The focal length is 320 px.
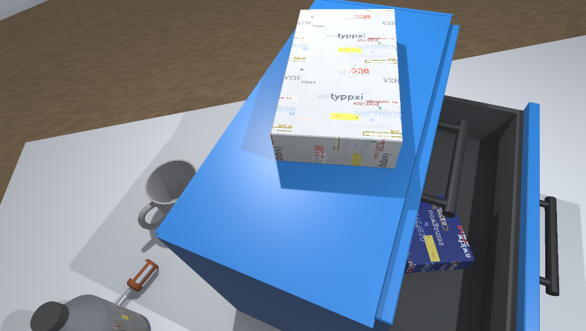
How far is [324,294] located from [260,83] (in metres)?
0.223

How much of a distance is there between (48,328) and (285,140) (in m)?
0.309

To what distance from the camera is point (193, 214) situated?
0.256 metres

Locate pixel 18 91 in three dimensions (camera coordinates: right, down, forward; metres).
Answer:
(-1.673, -0.453, 1.950)

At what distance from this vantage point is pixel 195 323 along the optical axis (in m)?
0.466

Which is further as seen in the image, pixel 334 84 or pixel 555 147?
pixel 555 147

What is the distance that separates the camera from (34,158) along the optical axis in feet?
2.242

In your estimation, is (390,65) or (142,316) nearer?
(390,65)

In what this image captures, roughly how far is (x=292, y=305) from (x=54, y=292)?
47.3 cm

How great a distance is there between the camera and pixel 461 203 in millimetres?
433

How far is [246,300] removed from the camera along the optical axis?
337mm

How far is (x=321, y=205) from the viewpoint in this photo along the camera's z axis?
0.821 feet

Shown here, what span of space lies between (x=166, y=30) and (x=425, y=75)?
228.3cm

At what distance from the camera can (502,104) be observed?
2.154ft

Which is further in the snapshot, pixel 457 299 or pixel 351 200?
pixel 457 299

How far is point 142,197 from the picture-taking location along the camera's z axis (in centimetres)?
60.2

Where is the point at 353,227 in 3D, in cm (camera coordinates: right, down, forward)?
(4.5, 4.6, 23.7)
